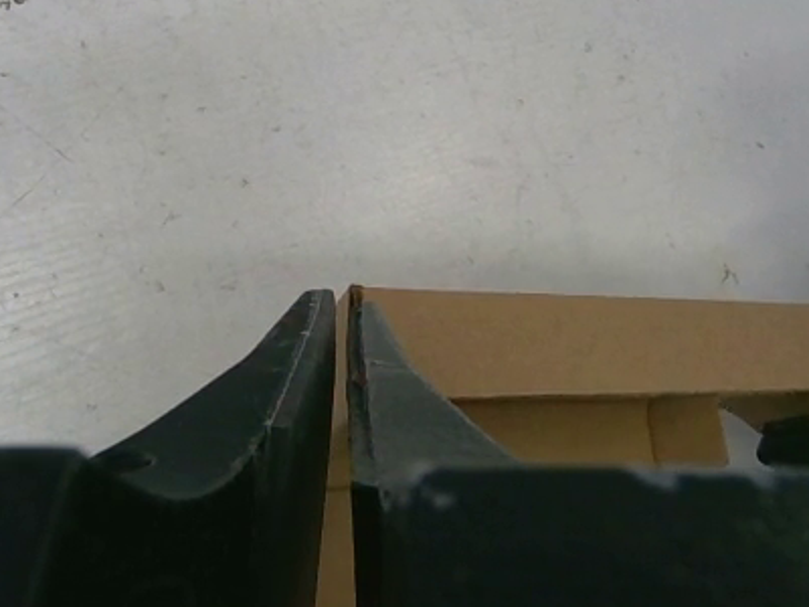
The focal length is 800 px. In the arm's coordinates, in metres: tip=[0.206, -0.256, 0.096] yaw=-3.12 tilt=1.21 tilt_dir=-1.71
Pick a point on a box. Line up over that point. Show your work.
Box: at (569, 377)
Going straight down, the gripper lands at: (233, 361)
Gap right in the image ≈ 0.049 m
Gap up in the image ≈ -0.009 m
Image right, in the arm's axes = (cos(yaw), sin(yaw)) = (cos(-3.12), sin(-3.12)) = (-1.000, -0.022)
Image up, in the arm's axes = (-sin(yaw), cos(yaw)) = (0.022, -1.000)
Move = gap right * image right + gap up * image up = 0.049 * (-1.000, -0.022) + (-0.009) * (0.022, -1.000) = (-0.049, 0.008) m
Goal = tip + move = (0.206, -0.256) + (-0.049, 0.008) = (0.157, -0.248) m
Length of the move = sqrt((-0.049)^2 + 0.008^2) = 0.050 m
Lined up to begin with (within 0.02 m)? 0.050 >= 0.02, so no
